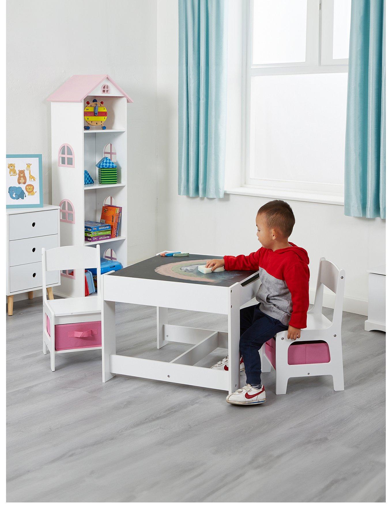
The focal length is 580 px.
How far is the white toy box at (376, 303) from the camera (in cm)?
341.0
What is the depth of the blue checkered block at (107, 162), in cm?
414.5
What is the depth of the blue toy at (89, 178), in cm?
408.6
